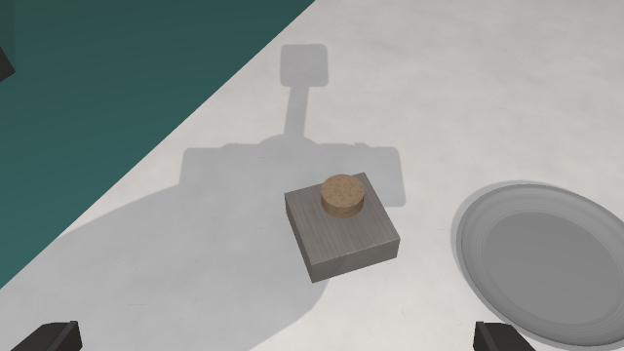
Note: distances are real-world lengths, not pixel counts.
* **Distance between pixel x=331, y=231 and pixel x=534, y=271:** 15 cm
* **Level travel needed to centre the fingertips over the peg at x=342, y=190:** 18 cm
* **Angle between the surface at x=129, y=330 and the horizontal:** 0°
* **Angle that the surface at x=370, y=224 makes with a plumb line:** 90°
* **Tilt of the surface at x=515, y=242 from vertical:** 90°
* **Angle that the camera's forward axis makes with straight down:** 41°
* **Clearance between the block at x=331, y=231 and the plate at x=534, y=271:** 4 cm
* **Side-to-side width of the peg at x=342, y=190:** 3 cm
